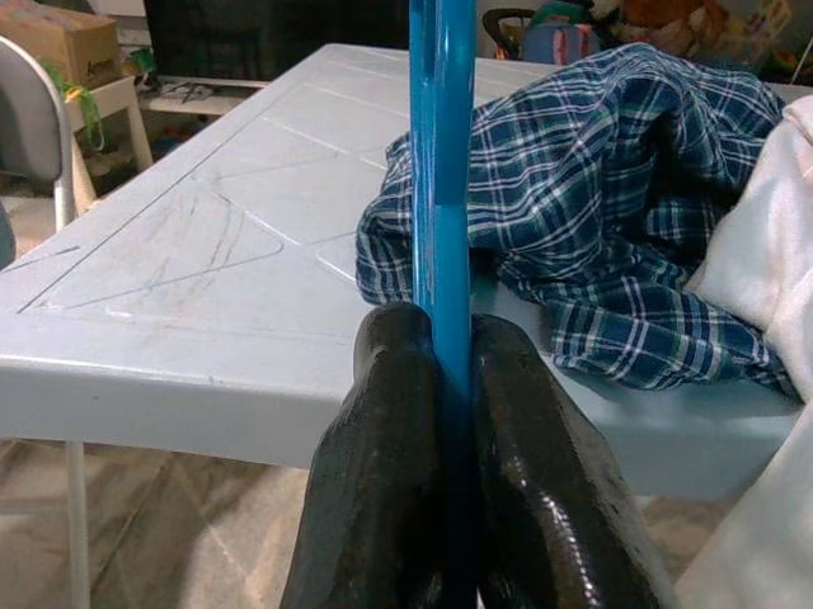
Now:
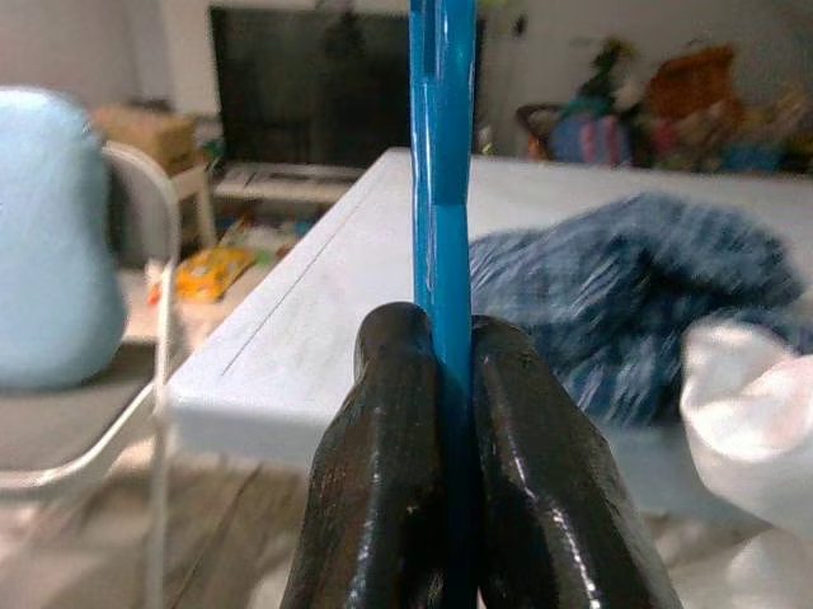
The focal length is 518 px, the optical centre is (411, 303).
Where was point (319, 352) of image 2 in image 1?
[181, 275]
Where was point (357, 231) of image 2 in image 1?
[273, 126]
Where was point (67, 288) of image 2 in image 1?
out of view
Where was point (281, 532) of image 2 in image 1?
[228, 476]
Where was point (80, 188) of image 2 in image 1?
out of view
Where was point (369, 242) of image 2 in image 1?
[285, 139]
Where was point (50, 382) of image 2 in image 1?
out of view
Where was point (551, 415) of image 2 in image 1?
on the gripper
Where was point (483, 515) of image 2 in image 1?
on the gripper
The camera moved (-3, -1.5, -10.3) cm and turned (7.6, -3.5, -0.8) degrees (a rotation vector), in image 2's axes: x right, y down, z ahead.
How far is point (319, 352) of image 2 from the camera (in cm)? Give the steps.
Same point in image 1: (181, 275)
Lens distortion: small
Without the rotation = (181, 275) rotated by (-7.6, 3.5, 0.8) degrees = (218, 341)
Shift in x = 218 − 319 = -101 px
Pixels from centre = 218 − 411 = -193 px
Depth = (focal length × move right − pixels from centre × move ahead) / shift = (518 × (-3) − (-193) × (-10.3)) / (-101) = (-1554 − 1987.9) / (-101) = -3541.9 / (-101) = 35.1 cm
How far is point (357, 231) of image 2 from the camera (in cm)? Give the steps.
Same point in image 1: (273, 126)
Lens distortion: small
Without the rotation = (273, 126) rotated by (-7.6, 3.5, 0.8) degrees = (313, 200)
Shift in x = 313 − 357 = -44 px
Pixels from centre = 313 − 411 = -98 px
Depth = (focal length × move right − pixels from centre × move ahead) / shift = (518 × (-3) − (-98) × (-10.3)) / (-44) = (-1554 − 1009.4) / (-44) = -2563.4 / (-44) = 58.3 cm
